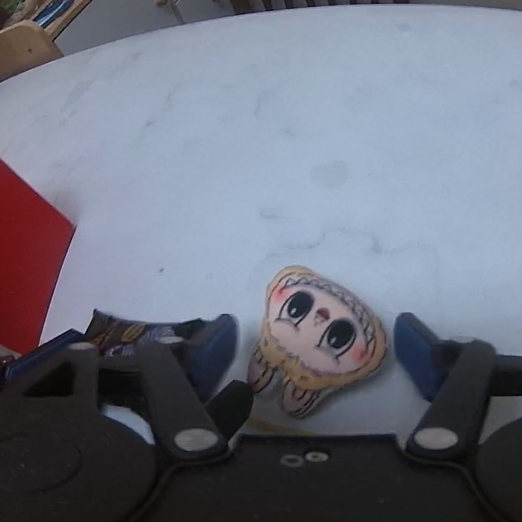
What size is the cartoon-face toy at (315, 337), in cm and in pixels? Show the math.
True span ≈ 4.3 cm
Edges: (280, 391), (347, 290)
Apparent span = √((347 - 280)² + (391 - 290)²) = 121 px
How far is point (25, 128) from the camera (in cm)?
35.1
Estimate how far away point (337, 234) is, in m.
0.198
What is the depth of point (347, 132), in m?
0.231
